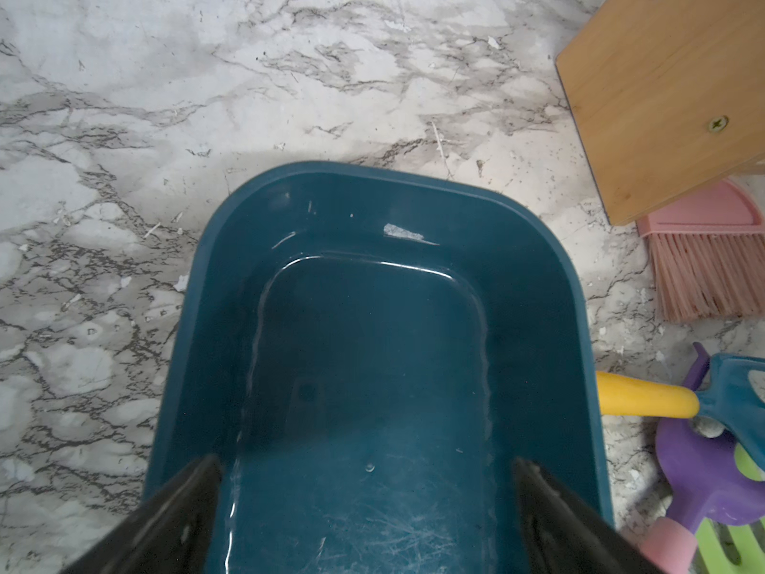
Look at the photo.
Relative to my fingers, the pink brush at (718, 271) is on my right.
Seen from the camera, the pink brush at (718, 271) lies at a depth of 24.2 cm.
